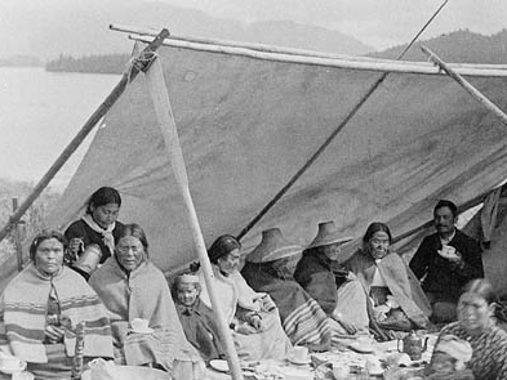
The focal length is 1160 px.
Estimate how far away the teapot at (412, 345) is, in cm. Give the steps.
Opposite edges: (413, 331), (413, 360)
Real span ~ 13.2 cm
Span in the image = 360 - 331 = 29 px
Depth = focal length * real span / span in the image = 1160 * 13.2 / 29 = 528.0 cm
